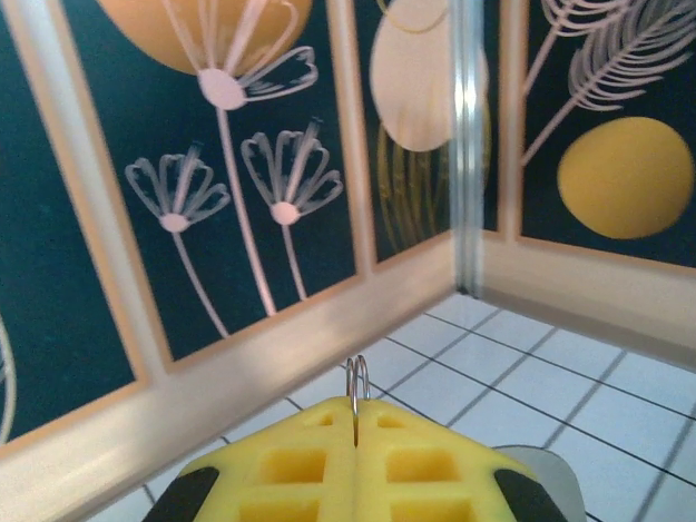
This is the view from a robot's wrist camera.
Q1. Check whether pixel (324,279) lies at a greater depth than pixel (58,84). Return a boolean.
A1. true

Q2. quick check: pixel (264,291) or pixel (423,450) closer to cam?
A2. pixel (423,450)

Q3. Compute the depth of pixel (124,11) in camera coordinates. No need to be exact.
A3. approximately 42cm

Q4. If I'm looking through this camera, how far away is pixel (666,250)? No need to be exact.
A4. approximately 63cm

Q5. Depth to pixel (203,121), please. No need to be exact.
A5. approximately 49cm

